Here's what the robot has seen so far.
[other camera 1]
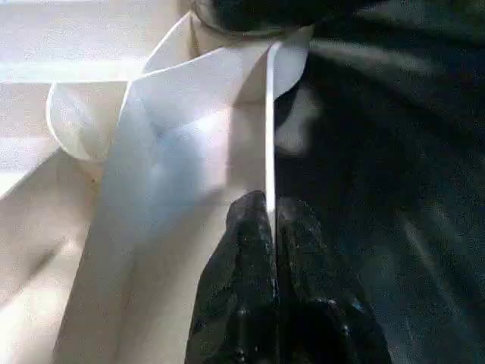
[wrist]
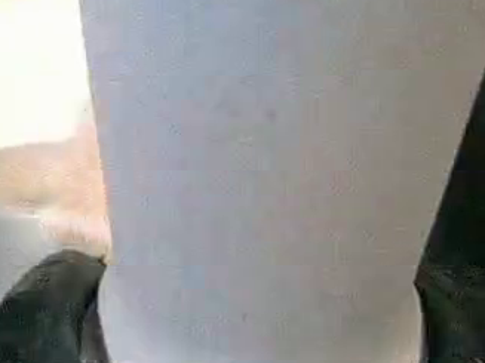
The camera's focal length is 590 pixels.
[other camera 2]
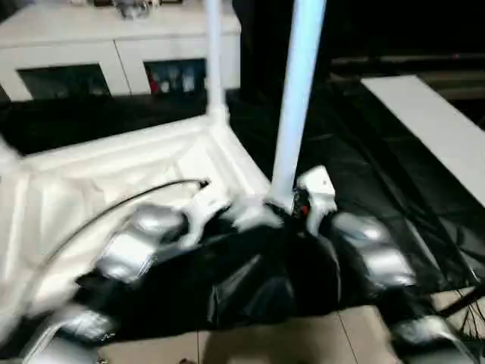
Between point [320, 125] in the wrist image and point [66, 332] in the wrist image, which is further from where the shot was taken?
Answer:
Point [66, 332] in the wrist image, it's more distant.
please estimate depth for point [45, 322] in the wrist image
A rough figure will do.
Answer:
Close to 69 mm.
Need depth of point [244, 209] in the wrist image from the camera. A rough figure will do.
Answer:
Around 53 mm.
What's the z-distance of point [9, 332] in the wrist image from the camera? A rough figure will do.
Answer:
Looks like 67 mm.
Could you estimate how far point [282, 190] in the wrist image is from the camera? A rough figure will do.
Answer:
52 mm, roughly.
